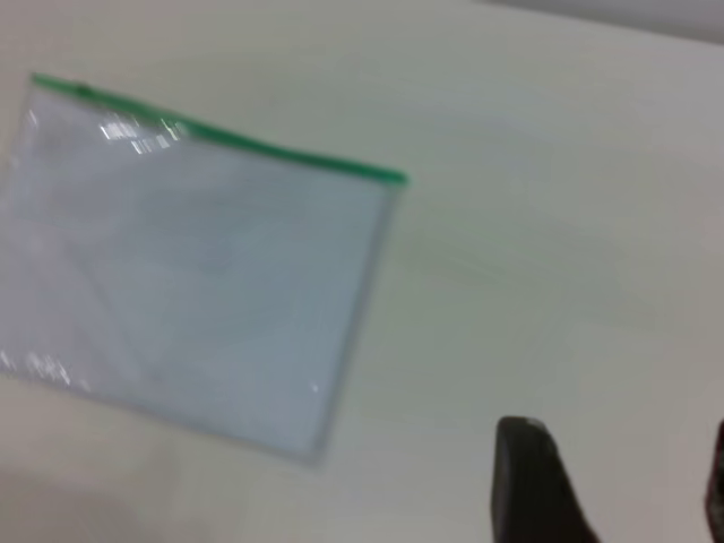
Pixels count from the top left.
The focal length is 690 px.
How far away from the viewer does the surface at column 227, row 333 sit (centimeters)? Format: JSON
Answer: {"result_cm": 51.8}
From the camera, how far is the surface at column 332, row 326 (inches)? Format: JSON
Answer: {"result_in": 20.2}
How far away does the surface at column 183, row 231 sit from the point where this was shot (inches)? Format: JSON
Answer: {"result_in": 21.9}
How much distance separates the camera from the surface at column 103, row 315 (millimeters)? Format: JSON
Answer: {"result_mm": 530}
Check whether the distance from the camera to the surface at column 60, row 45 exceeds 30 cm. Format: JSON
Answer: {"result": true}
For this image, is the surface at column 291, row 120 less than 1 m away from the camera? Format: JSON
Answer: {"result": true}
